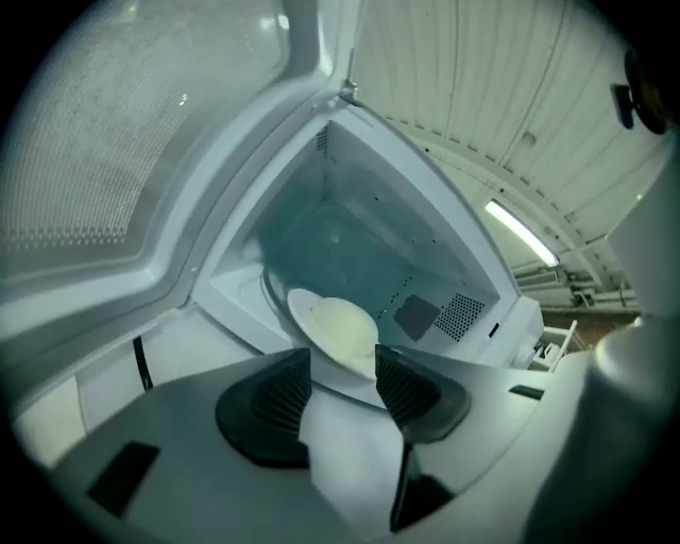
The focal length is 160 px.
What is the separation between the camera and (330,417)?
13.5 centimetres

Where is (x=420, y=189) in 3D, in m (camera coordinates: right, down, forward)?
(0.071, -0.073, 0.127)

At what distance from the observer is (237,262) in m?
0.160

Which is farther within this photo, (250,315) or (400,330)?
(400,330)

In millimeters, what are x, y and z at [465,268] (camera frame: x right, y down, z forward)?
(164, -3, 181)

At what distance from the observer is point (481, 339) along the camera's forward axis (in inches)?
6.36

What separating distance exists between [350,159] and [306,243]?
0.233 m

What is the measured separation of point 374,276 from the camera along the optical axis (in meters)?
0.393

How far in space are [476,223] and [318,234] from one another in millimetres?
301

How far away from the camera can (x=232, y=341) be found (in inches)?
5.55

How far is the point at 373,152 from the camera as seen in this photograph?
122 mm

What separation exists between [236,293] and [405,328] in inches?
11.15

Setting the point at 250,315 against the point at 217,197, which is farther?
the point at 250,315

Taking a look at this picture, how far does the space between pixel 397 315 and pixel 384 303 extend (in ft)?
0.230

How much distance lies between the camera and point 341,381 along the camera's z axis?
0.148m

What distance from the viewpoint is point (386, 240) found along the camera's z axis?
1.196ft

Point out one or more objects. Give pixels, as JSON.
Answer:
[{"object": "dish", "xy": [340, 333]}]
